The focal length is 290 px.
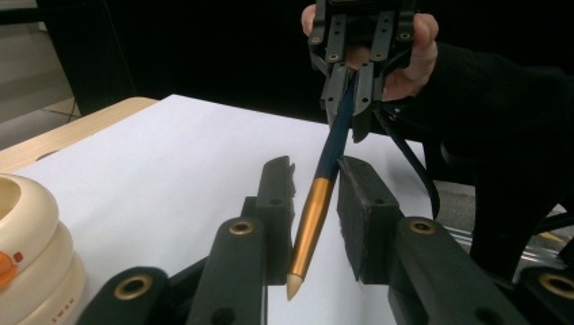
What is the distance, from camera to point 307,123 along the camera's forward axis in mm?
539

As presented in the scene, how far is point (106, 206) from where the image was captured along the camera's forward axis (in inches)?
12.42

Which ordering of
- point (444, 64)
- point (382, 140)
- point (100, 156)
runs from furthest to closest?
point (382, 140) > point (100, 156) > point (444, 64)

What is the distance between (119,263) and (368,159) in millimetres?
344

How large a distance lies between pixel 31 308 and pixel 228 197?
195 millimetres

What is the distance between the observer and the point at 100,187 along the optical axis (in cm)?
34.2

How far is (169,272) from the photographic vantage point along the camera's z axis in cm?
25.5

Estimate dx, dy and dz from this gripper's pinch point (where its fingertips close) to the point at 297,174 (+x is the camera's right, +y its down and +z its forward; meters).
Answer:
(0.003, 0.008, 0.286)

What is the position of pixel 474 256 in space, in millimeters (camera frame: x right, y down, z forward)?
(289, 146, 450)

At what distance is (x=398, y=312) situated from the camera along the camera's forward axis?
7.3 cm

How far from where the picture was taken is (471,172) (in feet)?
1.253

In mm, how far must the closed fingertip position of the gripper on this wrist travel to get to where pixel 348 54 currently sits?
127

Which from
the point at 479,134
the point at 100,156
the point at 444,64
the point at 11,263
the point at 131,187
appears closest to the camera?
the point at 11,263

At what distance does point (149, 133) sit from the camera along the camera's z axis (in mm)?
461

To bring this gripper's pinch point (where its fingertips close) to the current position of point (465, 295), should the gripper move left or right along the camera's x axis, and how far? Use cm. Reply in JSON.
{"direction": "right", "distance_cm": 2.1}

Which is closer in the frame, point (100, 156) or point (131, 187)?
point (131, 187)

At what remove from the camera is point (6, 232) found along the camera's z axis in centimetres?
16.0

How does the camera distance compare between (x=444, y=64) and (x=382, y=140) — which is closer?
(x=444, y=64)

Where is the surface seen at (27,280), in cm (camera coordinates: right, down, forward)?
(-15.5, 7.1, 17.4)

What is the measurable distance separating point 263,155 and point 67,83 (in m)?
1.641

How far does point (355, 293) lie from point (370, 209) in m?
0.207

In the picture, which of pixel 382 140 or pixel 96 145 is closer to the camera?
pixel 96 145

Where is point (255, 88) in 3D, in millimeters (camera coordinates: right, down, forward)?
(-138, -315, 1252)

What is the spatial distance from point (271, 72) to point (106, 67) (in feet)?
2.410

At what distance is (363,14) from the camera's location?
0.199 m

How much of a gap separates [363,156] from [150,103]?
44.5 cm

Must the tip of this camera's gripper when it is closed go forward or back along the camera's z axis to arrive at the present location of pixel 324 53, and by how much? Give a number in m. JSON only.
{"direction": "forward", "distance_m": 0.078}
